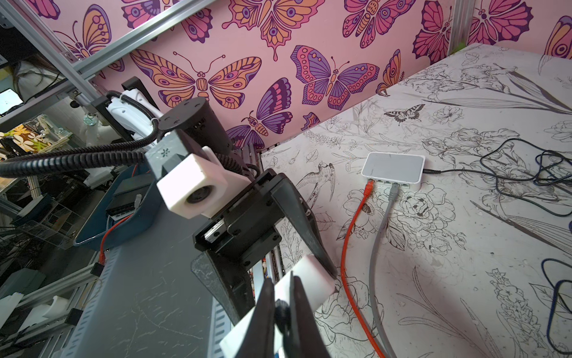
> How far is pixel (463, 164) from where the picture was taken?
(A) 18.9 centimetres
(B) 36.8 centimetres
(B) 36.8 centimetres
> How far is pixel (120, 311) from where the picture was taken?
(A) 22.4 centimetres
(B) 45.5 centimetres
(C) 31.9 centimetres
(B) 45.5 centimetres
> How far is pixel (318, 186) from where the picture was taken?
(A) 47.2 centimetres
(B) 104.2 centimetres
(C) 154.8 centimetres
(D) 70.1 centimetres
(A) 47.2 centimetres
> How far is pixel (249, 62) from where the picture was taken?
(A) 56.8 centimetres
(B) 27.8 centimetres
(A) 56.8 centimetres
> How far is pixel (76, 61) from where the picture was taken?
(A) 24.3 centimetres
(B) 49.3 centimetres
(B) 49.3 centimetres
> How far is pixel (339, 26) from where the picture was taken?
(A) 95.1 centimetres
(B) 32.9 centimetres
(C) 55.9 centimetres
(C) 55.9 centimetres
